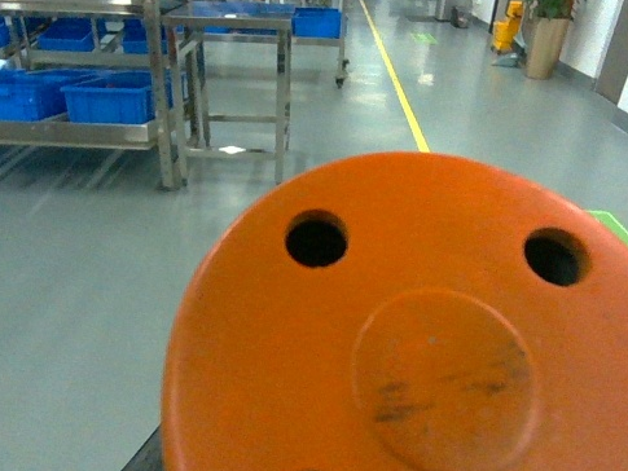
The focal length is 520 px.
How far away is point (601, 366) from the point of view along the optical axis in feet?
0.227

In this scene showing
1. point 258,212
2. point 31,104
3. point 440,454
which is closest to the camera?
point 440,454

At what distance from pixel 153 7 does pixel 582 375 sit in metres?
2.327

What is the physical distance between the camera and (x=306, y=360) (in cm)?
7.0

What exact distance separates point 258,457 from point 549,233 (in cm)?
5.5

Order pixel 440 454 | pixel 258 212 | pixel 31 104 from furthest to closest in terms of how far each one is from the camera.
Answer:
pixel 31 104
pixel 258 212
pixel 440 454

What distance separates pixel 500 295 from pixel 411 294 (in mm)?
13

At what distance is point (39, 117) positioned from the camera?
7.387 feet

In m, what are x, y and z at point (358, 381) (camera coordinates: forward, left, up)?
(0.068, -0.006, -0.019)

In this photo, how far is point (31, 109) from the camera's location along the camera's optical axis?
2226 mm

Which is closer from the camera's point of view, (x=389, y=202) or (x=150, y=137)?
(x=389, y=202)

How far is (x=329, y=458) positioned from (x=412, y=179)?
45mm

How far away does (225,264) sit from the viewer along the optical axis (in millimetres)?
77

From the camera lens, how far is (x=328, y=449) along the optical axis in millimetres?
65

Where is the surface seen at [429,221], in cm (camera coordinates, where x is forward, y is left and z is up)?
(8.1, -1.8, 0.2)

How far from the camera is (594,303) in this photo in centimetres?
7.5

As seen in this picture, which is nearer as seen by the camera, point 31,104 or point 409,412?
point 409,412

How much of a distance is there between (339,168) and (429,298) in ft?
0.090

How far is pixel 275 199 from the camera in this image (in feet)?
0.286

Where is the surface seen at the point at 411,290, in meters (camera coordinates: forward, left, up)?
(0.075, -0.014, -0.008)

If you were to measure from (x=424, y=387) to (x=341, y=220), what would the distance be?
0.028 m

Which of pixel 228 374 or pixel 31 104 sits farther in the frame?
pixel 31 104

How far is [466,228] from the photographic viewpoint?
0.081 m
